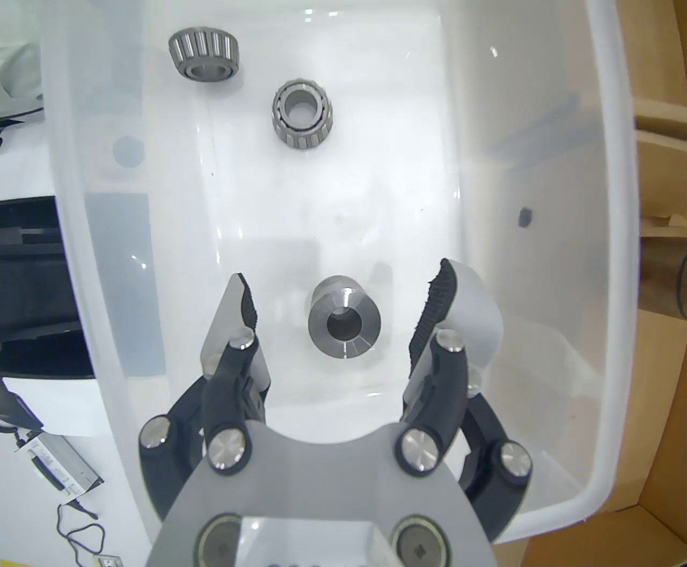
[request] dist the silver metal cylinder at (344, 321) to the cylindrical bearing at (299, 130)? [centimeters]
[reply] ~12 cm
